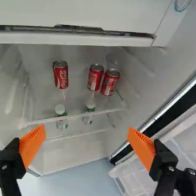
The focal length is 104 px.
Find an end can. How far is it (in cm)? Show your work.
Position in the image: (110, 82)
Opposite edges: (103, 95), (114, 69)
Span in pixels = √((114 - 103)² + (95 - 69)²) = 28 px
Physical span ≈ 11.2 cm
Distance = focal length × physical span / span in pixels = 104 × 11.2 / 28 = 41.6 cm
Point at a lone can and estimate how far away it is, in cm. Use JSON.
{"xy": [61, 75], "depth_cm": 40.2}
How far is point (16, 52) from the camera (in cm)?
35.9
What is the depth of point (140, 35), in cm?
22.6
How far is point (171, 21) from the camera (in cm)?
20.7
